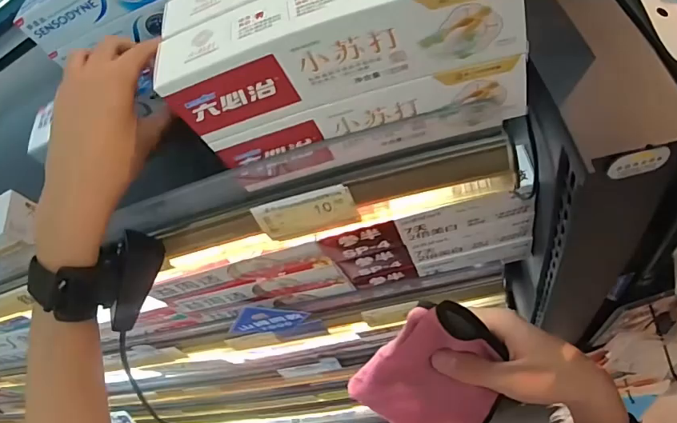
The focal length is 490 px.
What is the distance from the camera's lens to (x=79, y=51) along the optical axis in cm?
31.9

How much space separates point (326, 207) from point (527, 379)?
0.622 feet

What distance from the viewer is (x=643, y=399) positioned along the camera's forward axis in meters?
0.657

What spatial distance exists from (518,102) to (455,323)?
15.6 cm

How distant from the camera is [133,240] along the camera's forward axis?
309 mm

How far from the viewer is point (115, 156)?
28.0 centimetres

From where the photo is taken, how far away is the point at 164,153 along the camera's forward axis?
0.380 m

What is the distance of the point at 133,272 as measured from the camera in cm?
31.0

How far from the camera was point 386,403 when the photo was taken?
0.364m

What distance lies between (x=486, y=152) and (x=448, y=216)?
0.364 feet

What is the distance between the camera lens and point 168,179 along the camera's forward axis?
35.6cm

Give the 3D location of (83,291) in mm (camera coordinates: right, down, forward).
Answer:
(-160, 47, 277)

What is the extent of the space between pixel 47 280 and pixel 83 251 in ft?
0.095

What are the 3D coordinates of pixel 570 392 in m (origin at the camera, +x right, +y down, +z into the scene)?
(0.179, 0.127, 0.323)

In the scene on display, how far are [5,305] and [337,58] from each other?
1.295 feet

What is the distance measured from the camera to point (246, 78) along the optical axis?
242 millimetres

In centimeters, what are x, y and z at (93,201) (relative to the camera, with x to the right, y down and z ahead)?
(-14.4, -1.0, 26.6)
